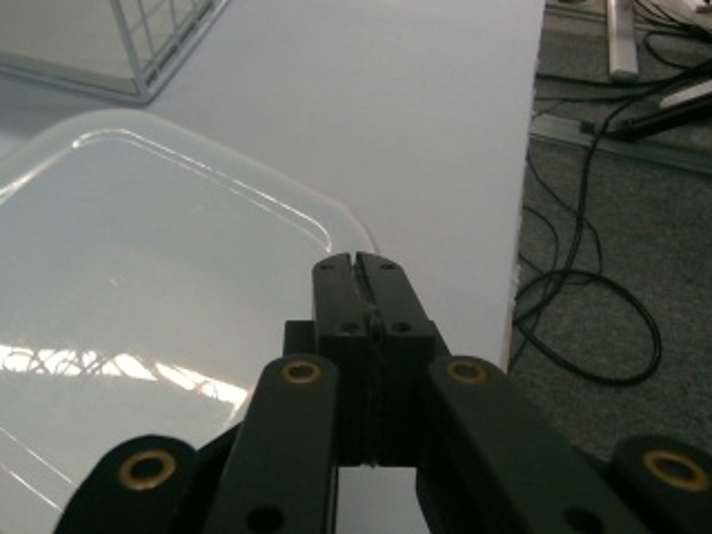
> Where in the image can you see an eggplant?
Not visible
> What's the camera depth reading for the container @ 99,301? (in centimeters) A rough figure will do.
19
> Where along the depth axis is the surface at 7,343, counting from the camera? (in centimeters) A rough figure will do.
18
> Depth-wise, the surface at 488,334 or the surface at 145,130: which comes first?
surface at 488,334
